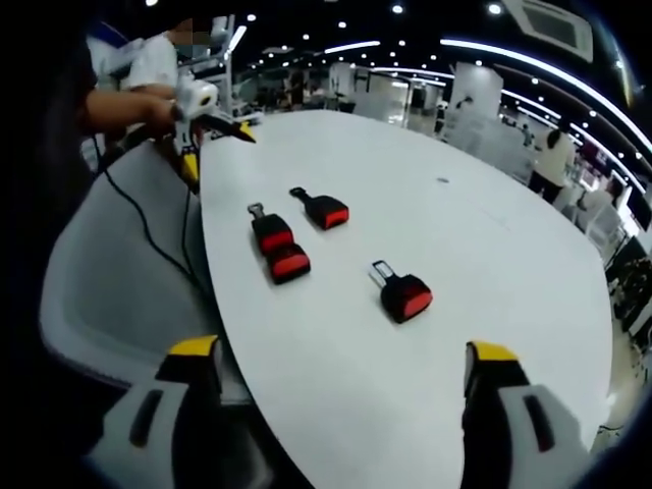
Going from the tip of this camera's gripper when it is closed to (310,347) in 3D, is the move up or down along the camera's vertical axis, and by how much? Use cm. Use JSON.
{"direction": "down", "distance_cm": 4.0}

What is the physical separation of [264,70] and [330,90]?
1752 millimetres

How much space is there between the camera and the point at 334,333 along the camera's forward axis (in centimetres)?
22.0

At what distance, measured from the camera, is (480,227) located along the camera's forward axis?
1.267 ft

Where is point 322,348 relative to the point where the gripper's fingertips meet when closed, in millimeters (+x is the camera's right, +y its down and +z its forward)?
(-15, 41, 80)

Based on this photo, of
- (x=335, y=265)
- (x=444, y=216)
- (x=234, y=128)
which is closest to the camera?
(x=335, y=265)

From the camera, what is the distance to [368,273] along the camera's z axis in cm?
28.4

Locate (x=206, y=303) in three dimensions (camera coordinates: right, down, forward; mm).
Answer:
(-171, 73, 249)

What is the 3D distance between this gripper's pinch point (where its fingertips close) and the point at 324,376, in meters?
0.086

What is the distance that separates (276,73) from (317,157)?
526.3 centimetres

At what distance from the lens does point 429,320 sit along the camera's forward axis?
0.761 ft

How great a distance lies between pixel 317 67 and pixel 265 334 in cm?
582.6

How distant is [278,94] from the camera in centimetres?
409.8

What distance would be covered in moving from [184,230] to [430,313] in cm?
40.2

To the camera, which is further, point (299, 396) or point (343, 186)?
point (343, 186)

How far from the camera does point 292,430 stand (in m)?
0.140

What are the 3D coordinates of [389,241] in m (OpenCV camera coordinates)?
(0.089, -0.012, 0.334)

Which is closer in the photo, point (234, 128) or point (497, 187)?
point (234, 128)

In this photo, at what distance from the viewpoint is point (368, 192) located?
454 millimetres

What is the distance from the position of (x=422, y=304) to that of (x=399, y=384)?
3.69 inches

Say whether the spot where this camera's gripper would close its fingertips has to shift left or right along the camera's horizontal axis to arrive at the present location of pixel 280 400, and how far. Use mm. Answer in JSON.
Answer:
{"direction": "left", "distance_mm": 53}

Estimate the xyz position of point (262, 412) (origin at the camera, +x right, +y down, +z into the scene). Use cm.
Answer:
(-6.6, 15.1, 15.0)

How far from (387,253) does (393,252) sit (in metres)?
0.010

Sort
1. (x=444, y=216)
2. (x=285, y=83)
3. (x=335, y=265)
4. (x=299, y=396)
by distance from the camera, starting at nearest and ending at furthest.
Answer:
(x=299, y=396) → (x=335, y=265) → (x=444, y=216) → (x=285, y=83)

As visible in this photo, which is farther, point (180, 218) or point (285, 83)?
point (285, 83)

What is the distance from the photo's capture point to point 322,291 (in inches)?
10.24

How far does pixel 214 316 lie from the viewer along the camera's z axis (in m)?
0.238
